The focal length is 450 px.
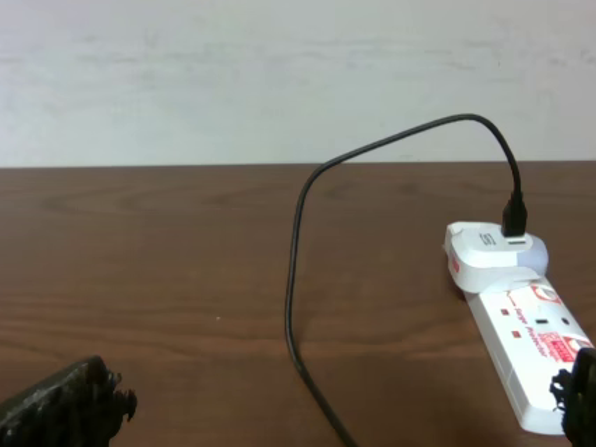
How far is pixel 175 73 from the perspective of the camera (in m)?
0.572

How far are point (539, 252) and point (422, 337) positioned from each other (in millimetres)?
109

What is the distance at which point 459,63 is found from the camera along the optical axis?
1.798 feet

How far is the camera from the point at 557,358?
269mm

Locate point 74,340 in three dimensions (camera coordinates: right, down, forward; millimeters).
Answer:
(-166, 87, 348)

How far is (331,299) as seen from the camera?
1.218 ft

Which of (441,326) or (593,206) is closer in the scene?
(441,326)

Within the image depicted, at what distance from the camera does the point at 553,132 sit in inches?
23.00

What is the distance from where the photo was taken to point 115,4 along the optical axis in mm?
536

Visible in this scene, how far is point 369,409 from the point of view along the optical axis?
275mm

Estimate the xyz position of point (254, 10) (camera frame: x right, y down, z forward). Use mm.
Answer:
(-49, -246, 532)

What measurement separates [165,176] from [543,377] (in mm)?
493

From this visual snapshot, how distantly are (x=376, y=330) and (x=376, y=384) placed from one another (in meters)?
0.052

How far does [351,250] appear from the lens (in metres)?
0.432

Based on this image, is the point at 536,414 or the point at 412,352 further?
the point at 412,352

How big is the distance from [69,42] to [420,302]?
0.505m

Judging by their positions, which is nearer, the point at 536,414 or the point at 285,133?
the point at 536,414

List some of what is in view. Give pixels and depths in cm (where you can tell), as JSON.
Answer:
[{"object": "white wall", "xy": [309, 66], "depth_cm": 55.9}, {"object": "cable", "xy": [291, 281]}, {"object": "strip", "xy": [524, 324], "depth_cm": 29.7}]
